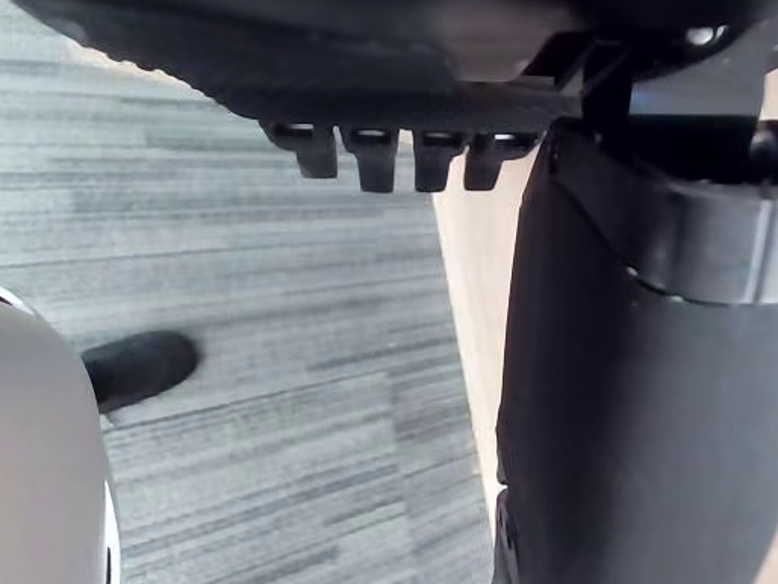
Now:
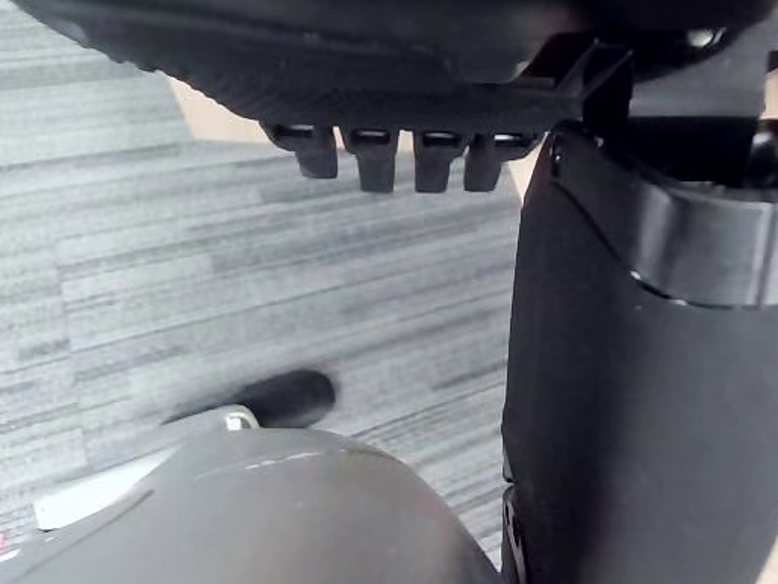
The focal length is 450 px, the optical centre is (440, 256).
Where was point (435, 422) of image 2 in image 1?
[304, 403]
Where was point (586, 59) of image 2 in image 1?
on the gripper
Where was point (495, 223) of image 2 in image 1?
[404, 211]
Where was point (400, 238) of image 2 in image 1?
[298, 209]
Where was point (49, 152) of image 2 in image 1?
out of view
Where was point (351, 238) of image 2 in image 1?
[243, 201]
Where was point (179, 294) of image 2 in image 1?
[26, 229]
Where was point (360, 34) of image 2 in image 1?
on the gripper
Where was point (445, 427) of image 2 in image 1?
[314, 409]
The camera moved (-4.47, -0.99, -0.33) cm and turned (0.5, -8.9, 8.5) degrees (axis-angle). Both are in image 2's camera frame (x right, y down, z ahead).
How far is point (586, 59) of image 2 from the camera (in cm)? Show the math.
In image 1: it moves with the camera, so can't triangulate
Depth ≈ 6.0 cm
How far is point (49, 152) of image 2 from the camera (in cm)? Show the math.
In image 1: out of view, so can't triangulate
Depth ≈ 54.9 cm
